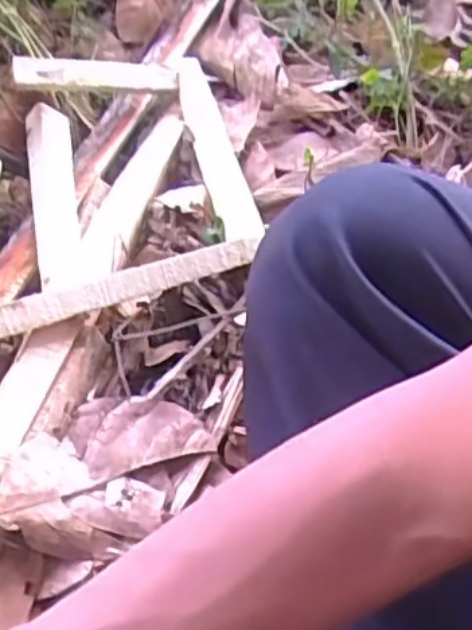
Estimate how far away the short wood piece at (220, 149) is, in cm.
65.9
